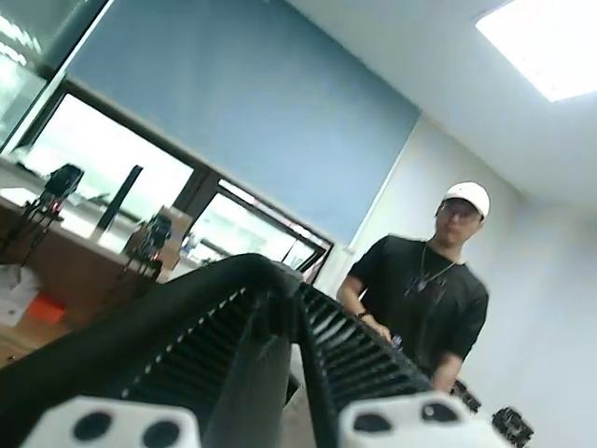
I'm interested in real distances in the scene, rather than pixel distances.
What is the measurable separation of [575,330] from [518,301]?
1.596 feet

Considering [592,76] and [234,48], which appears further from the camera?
[234,48]

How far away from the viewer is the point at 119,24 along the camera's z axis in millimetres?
2564

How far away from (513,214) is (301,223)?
2.079 metres

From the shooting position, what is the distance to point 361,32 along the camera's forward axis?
293.9 cm

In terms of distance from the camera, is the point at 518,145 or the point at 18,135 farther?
the point at 518,145

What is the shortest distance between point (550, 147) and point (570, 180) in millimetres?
434

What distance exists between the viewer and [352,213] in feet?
10.789

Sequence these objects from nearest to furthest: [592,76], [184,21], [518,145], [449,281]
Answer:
[449,281] → [592,76] → [184,21] → [518,145]

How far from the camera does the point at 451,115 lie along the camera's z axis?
332.0cm

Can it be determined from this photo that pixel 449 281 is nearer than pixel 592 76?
Yes

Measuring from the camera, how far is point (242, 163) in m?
2.917

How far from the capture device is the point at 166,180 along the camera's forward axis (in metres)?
2.790

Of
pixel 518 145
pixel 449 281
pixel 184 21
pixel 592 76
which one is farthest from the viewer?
pixel 518 145

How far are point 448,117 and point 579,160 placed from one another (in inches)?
38.52

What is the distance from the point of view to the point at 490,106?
3041mm

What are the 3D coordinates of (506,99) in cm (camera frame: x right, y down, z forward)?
(144.7, -81.0, 289.7)

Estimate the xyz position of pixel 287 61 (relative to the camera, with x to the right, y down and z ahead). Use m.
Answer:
(-0.038, -1.099, 2.967)

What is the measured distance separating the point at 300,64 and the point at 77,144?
61.42 inches

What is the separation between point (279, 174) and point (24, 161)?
61.70 inches

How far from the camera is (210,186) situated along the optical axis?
2870 mm

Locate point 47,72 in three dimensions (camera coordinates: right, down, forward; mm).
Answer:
(-1413, -839, 2441)

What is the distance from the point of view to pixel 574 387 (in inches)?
112.47
